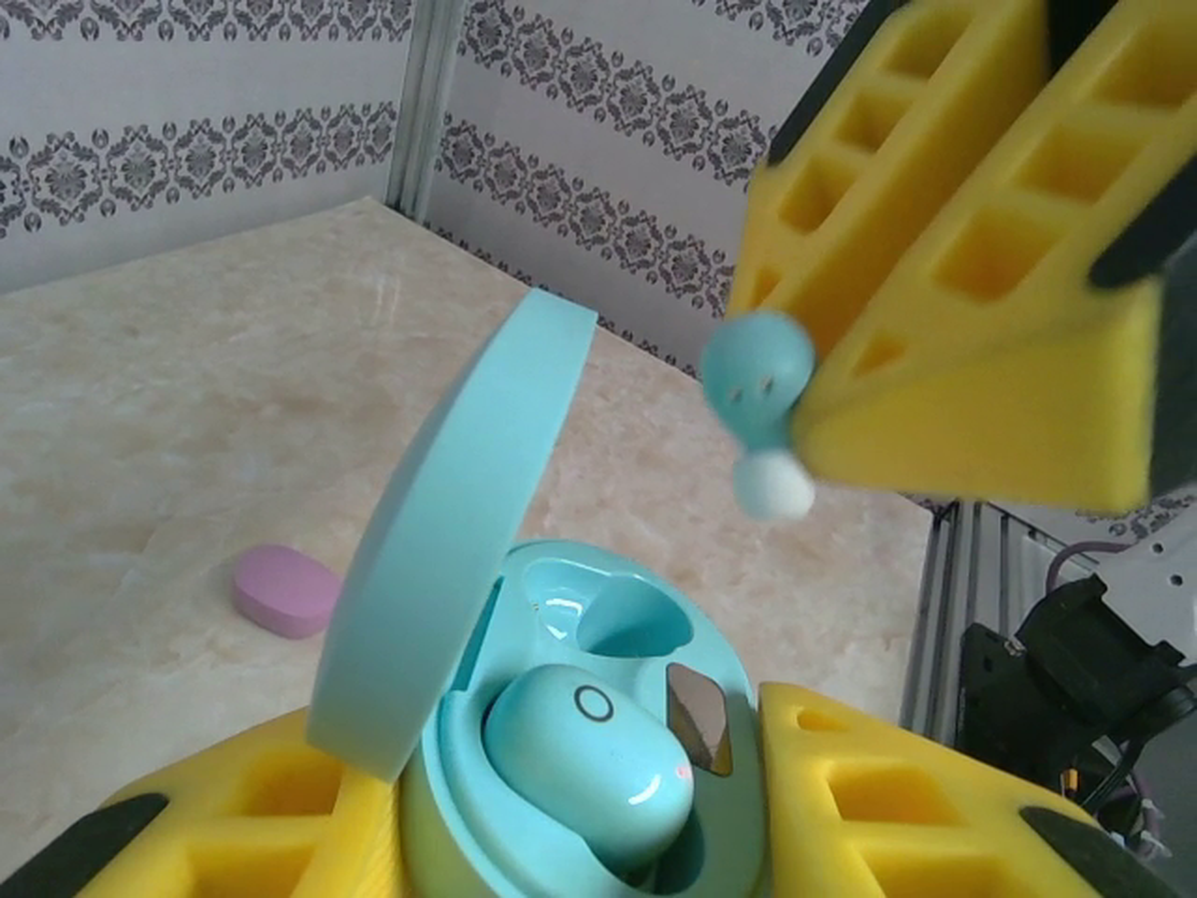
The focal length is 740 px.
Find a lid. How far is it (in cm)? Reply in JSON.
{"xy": [442, 528], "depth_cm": 6.1}
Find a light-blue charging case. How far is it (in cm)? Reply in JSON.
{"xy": [446, 612], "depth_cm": 6.1}
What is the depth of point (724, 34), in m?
0.683
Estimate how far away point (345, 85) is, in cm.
74.9
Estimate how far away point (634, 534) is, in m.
0.560
